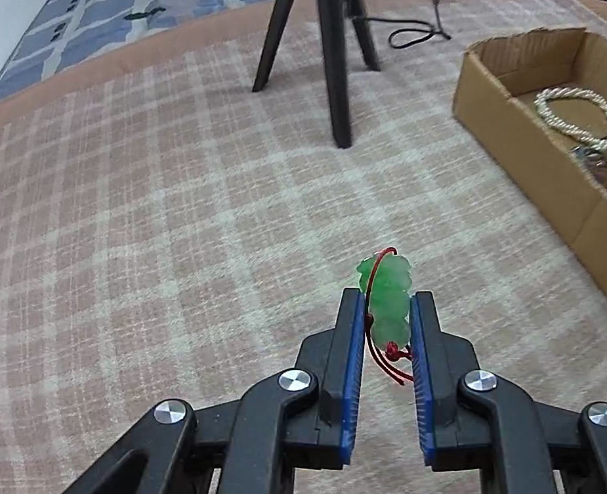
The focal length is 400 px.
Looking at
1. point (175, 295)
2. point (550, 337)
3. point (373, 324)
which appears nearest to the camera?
point (373, 324)

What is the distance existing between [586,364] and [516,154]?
0.147m

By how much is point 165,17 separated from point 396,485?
1.993 ft

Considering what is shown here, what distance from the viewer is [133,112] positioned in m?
0.352

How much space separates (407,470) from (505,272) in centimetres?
13.2

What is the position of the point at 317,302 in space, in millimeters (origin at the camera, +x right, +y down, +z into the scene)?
(7, 32, 231)

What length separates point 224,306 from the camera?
23.6 centimetres

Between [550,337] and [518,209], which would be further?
[518,209]

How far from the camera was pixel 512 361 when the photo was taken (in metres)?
0.195

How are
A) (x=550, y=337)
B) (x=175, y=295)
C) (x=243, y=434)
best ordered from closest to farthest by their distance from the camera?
(x=243, y=434), (x=550, y=337), (x=175, y=295)

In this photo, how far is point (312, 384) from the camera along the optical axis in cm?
8.4

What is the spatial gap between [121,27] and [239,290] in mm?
504

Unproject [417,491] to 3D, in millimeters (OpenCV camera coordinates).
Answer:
(49, 123, 169)

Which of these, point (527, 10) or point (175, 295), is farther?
point (527, 10)

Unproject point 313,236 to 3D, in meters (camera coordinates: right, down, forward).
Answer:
(0.006, -0.006, 0.256)

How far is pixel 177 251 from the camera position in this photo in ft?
0.854

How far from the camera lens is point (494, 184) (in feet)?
0.859

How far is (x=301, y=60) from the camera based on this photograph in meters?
0.375

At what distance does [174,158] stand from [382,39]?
0.251m

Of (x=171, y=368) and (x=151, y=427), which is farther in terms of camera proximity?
(x=171, y=368)

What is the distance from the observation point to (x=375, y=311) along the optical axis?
12.2 cm

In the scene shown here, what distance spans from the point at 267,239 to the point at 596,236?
205 millimetres

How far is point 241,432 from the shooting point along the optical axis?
72mm
